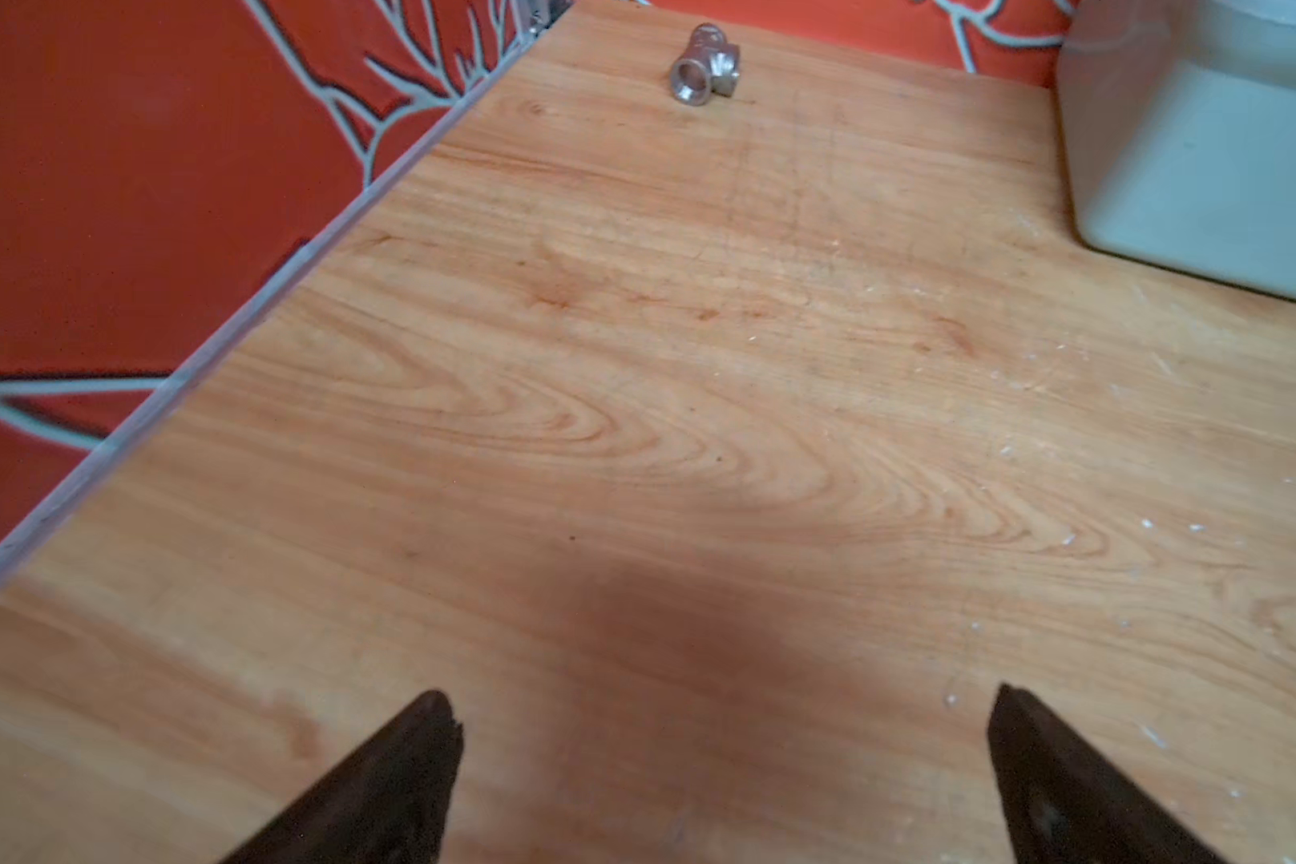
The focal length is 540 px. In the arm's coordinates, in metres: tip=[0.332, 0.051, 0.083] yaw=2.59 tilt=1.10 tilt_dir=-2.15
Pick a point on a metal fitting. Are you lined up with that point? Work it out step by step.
Metal fitting: at (703, 64)
Where the gripper would land if lowered straight down: (706, 757)
Gap right in the picture ~ -0.005 m
Gap up in the picture ~ 0.330 m
Picture right, in the arm's axes = (cos(yaw), sin(yaw)) = (cos(2.59), sin(2.59)) = (-0.852, 0.524)
Picture up, in the arm's axes = (-sin(yaw), cos(yaw)) = (-0.524, -0.852)
Move = gap right * picture right + gap up * picture up = -0.005 * (-0.852, 0.524) + 0.330 * (-0.524, -0.852) = (-0.169, -0.284) m
Target = tip + move = (0.332, 0.051) + (-0.169, -0.284) = (0.163, -0.233) m
Length of the move = sqrt((-0.169)**2 + (-0.284)**2) = 0.330 m
Lined up (within 0.02 m)? 0.330 >= 0.02, so no
